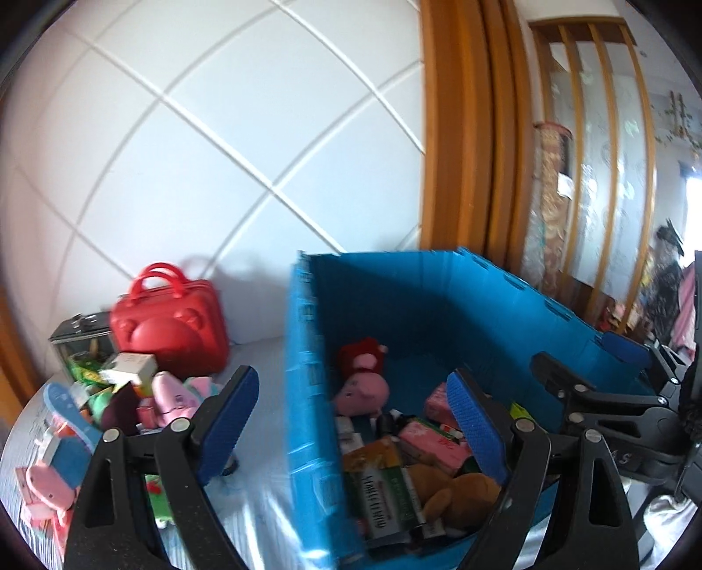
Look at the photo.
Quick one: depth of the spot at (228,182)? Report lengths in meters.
0.575 meters
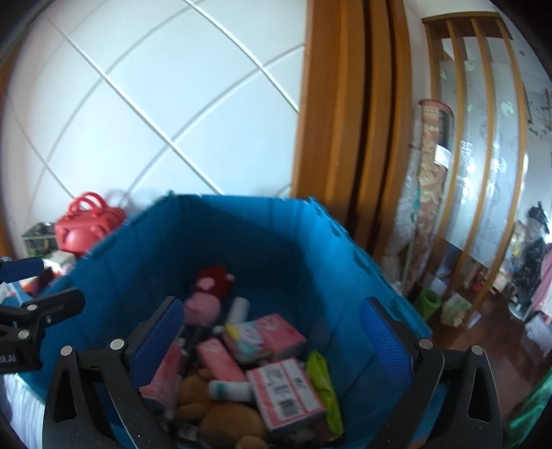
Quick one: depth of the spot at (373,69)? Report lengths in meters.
0.556 meters
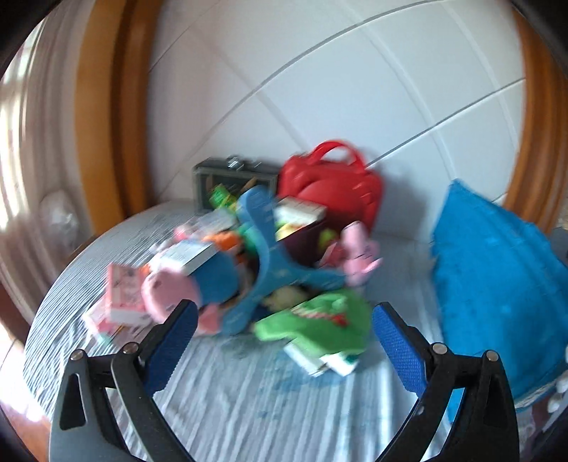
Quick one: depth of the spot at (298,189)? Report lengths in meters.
0.563 meters
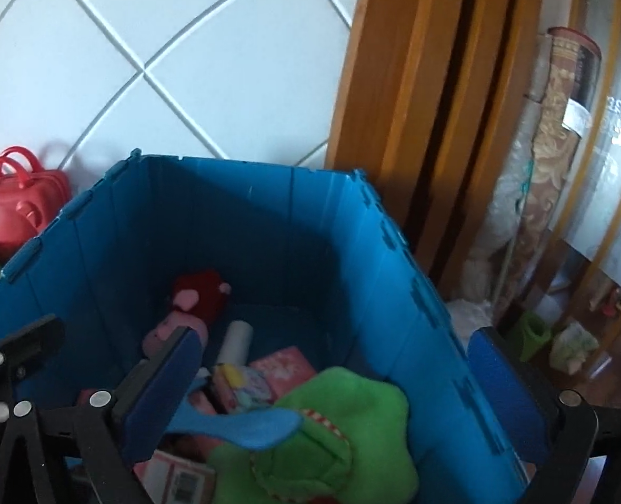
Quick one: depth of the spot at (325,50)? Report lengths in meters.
0.629 meters
